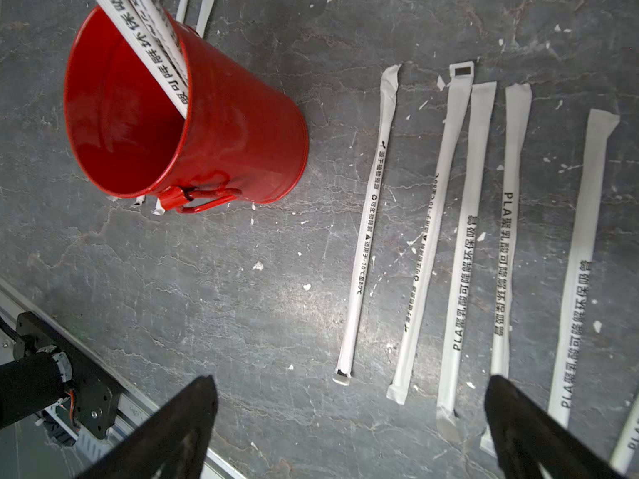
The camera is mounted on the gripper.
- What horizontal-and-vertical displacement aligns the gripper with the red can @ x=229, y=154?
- 2.8 inches left; 2.1 inches up
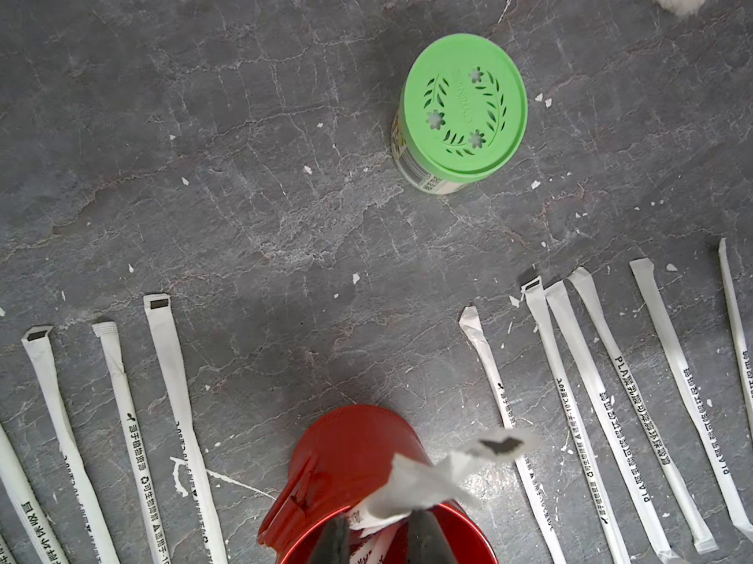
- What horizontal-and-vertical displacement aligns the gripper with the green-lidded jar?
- 1.6 inches right; 3.3 inches up
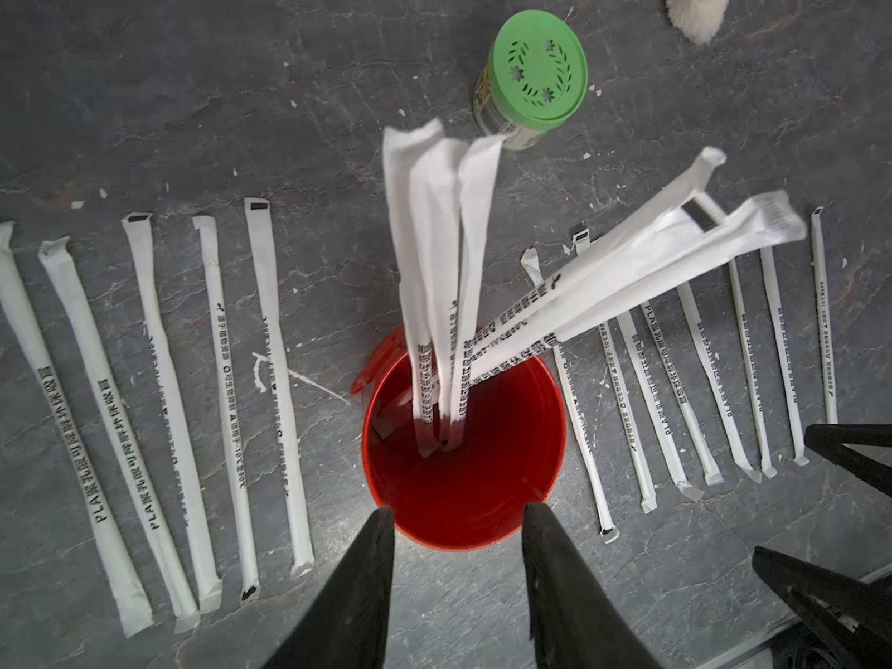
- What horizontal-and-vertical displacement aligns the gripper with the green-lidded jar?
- 1.9 inches right; 4.3 inches up
